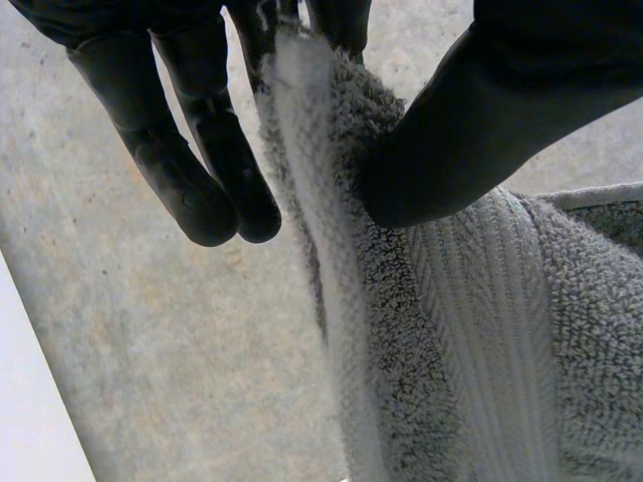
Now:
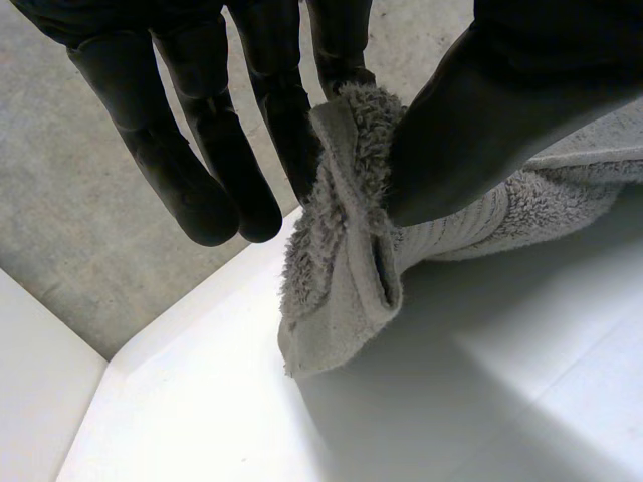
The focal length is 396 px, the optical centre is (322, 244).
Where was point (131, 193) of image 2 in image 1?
[225, 418]
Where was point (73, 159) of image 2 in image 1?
[188, 378]
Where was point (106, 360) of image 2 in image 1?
out of view
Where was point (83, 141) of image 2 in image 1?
[202, 364]
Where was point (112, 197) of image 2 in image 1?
[208, 418]
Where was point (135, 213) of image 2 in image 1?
[223, 437]
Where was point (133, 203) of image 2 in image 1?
[224, 427]
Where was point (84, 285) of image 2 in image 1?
out of view
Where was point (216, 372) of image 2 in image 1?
out of view
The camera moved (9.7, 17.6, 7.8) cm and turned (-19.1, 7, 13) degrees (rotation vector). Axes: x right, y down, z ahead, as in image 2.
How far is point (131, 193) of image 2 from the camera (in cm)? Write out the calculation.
Same point in image 1: (225, 418)
Lens distortion: small
Corrected for the turn = (225, 418) rotated by (19.1, -7, -13) degrees = (209, 301)
Shift in y = 301 - 193 = 108 px
Pixels from centre = 301 - 244 = 57 px
Depth = (focal length * move down - pixels from centre * move ahead) / shift = (396 * 17.6 - 57 * 7.8) / 108 = (6969.6 - 444.6) / 108 = 6525 / 108 = 60.4 cm
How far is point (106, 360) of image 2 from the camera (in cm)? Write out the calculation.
Same point in image 1: out of view, so can't triangulate
Depth ~ 61.5 cm
